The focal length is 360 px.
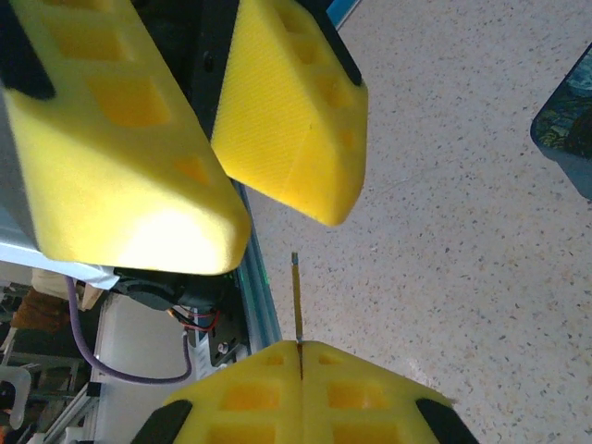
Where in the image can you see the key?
[296, 295]

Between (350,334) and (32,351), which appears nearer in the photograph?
(350,334)

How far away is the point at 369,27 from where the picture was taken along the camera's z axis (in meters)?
0.461

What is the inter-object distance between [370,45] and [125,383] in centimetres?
69.6

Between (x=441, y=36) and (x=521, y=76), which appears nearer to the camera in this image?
(x=521, y=76)

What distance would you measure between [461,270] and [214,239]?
0.244m

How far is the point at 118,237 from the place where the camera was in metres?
0.062

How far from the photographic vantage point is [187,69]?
111mm

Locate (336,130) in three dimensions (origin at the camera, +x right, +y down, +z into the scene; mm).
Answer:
(9, -22, 84)

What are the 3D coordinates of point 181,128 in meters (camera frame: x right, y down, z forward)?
(-0.020, -0.017, 0.062)

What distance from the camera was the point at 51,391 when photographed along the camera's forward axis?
10.348ft

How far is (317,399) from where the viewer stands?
63 millimetres

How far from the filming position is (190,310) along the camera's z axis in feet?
1.614

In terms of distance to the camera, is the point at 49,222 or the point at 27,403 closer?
the point at 49,222

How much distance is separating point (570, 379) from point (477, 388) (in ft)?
0.167

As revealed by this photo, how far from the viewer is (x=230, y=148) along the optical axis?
0.373 feet

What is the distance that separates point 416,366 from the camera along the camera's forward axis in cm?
26.3

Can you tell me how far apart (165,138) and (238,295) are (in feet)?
1.409
